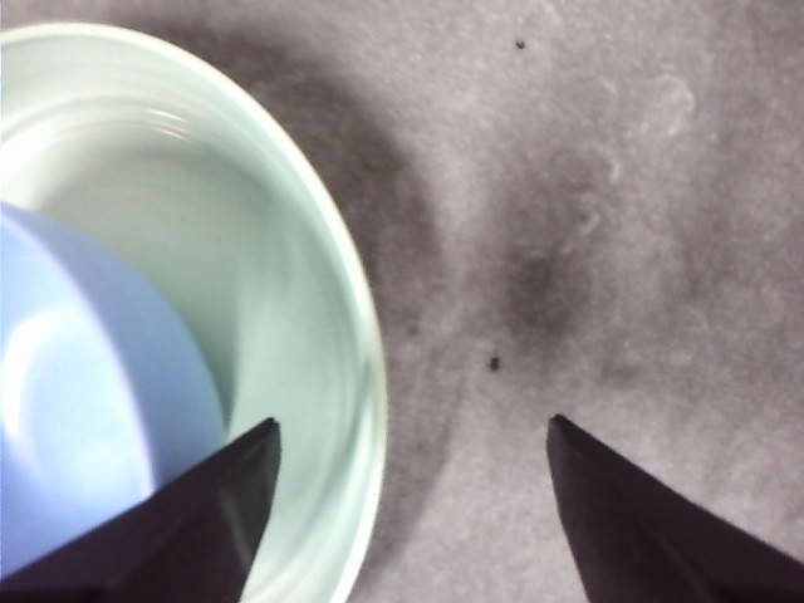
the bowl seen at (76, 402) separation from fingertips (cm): 12.1
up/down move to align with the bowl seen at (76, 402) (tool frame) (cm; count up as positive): -2.3
